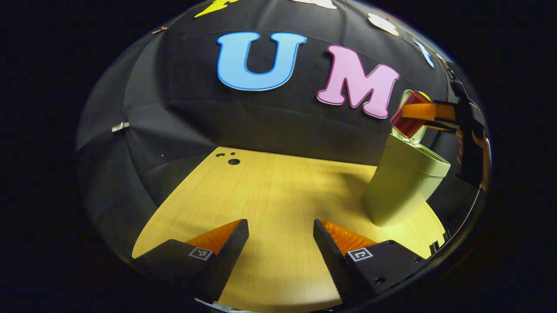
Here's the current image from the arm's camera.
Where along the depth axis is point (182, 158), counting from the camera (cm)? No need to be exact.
59
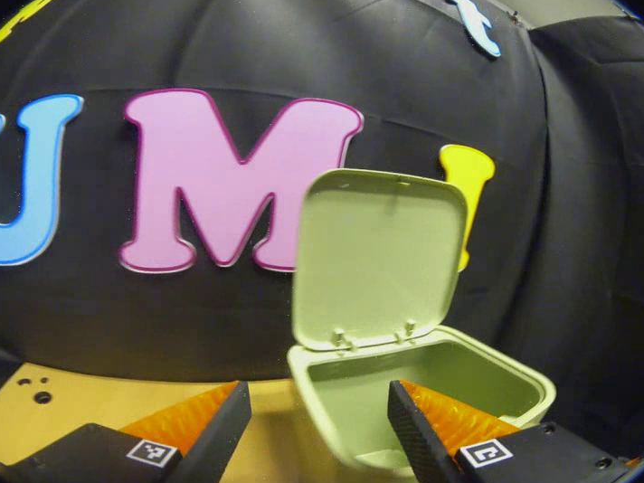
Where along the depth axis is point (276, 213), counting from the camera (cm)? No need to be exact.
41
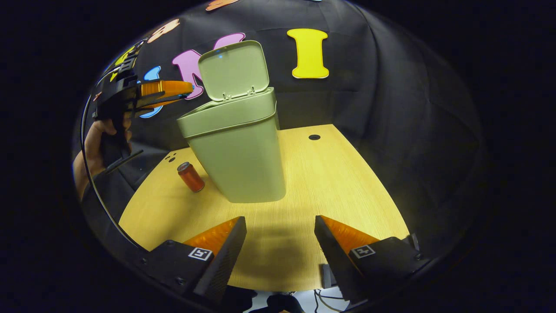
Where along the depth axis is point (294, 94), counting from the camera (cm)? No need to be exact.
54
